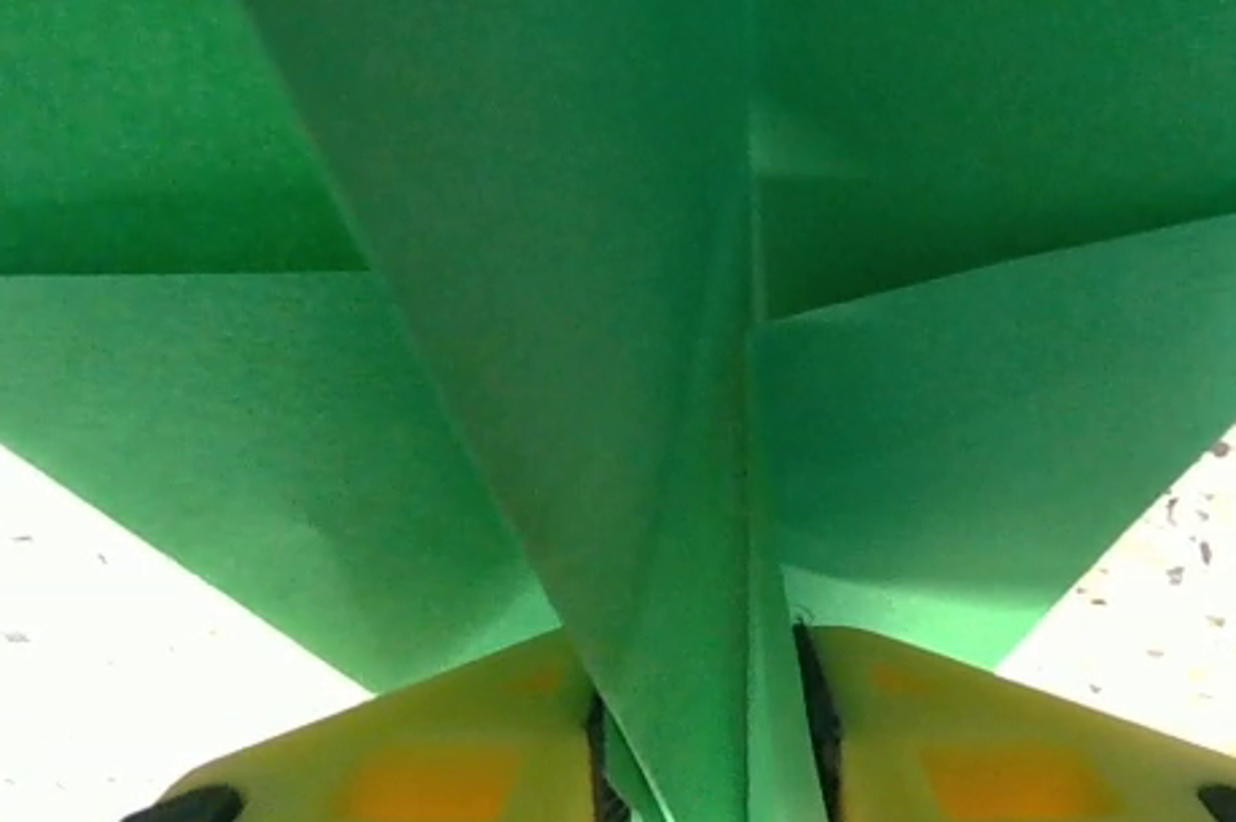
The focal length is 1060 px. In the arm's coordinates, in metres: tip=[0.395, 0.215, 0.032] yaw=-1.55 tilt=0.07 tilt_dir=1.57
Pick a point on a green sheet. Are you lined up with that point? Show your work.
Green sheet: at (648, 141)
Spot straight below the gripper: (712, 675)
Gap right in the picture: about -0.004 m
Gap up in the picture: about 0.050 m
Picture right, in the arm's axes = (cos(yaw), sin(yaw)) = (cos(-1.55), sin(-1.55)) = (0.021, -1.000)
Picture up, in the arm's axes = (-sin(yaw), cos(yaw)) = (1.000, 0.021)
Move = gap right * picture right + gap up * picture up = -0.004 * (0.021, -1.000) + 0.050 * (1.000, 0.021) = (0.050, 0.005) m
Target = tip + move = (0.395, 0.215) + (0.050, 0.005) = (0.445, 0.220) m
Distance to move = sqrt(0.050^2 + 0.005^2) = 0.050 m
Lined up (within 0.02 m)? 0.050 >= 0.02, so no
